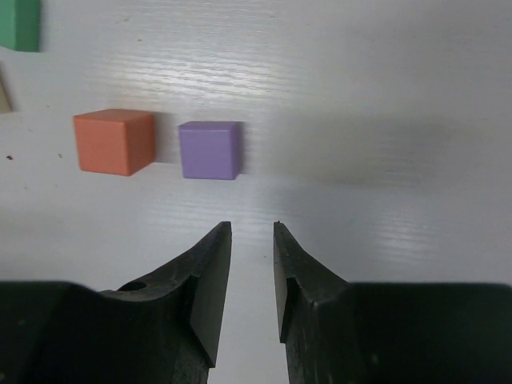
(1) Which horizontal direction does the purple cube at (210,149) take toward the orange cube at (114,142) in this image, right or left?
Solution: left
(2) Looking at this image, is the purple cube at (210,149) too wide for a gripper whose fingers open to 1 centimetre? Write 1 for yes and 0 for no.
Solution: 1
